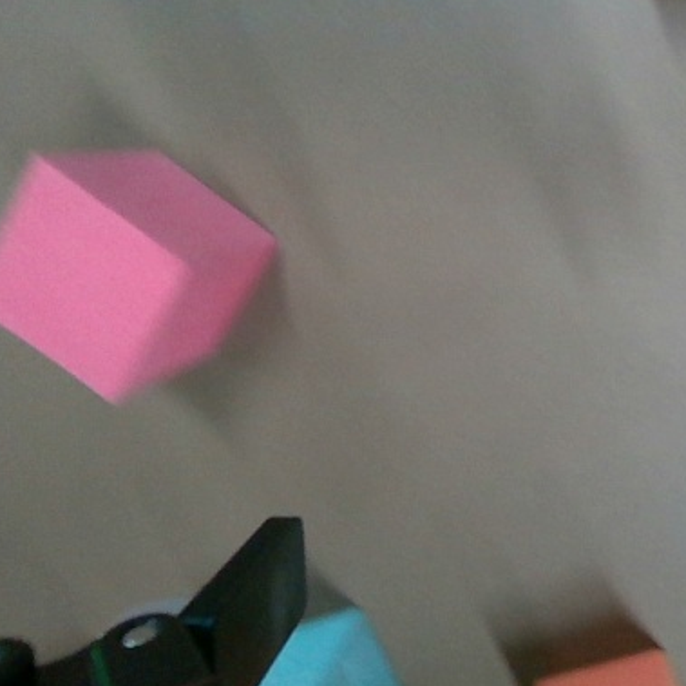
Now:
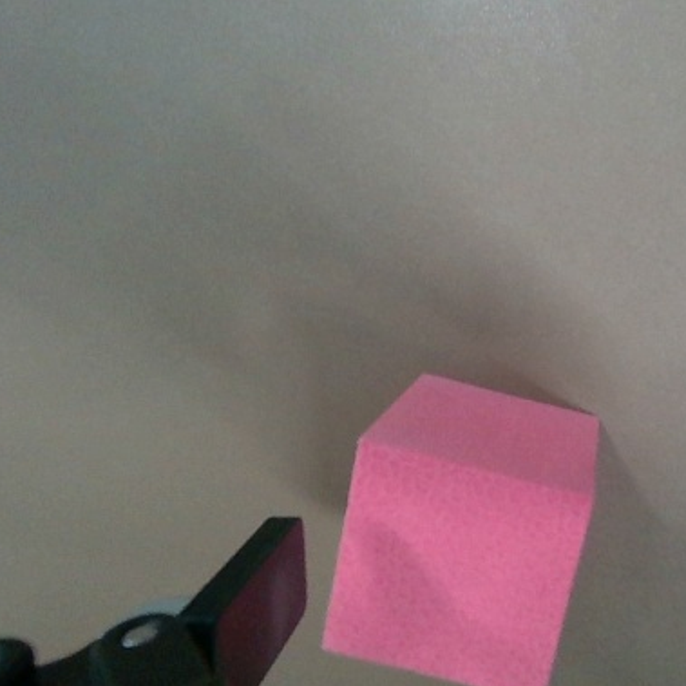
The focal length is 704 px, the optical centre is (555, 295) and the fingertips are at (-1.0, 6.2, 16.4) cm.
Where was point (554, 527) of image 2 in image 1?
[157, 276]
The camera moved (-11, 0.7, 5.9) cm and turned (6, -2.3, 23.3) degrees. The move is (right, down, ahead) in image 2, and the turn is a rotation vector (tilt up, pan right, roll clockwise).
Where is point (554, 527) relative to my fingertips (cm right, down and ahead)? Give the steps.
Match in image 1: (157, 276)
Lens distortion: small
With the camera's turn undone = (157, 276) rotated by (-6, 2.3, -23.3) degrees = (227, 500)
Shift in x = 227 - 554 = -327 px
Pixels from centre = 227 - 555 = -328 px
Depth = (focal length · move right - pixels from centre · move ahead) / shift = (704 · (-11) - (-328) · 5.9) / (-327) = (-7744 - (-1935.2)) / (-327) = -5808.8 / (-327) = 17.8 cm
Right of the camera = (x - centre x) · depth / focal length = (554 - 555) · 17.8 / 704 = 0.0 cm
Down from the camera = (y - centre y) · depth / focal length = (527 - 295) · 17.8 / 704 = 5.9 cm
Offset = (right, down, depth) - fingertips = (0.0, 5.9, 17.8) - (-1.0, 6.2, 16.4) = (1.0, -0.3, 1.4) cm
Between the fingers? maybe
